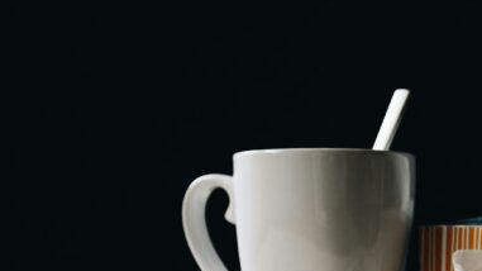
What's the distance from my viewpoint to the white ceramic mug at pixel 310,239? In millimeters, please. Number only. 500
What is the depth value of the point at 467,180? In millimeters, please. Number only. 655
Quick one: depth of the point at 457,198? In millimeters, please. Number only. 659
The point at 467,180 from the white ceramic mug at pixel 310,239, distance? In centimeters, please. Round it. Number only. 19
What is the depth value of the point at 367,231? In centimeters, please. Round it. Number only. 50
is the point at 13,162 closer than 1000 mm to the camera yes
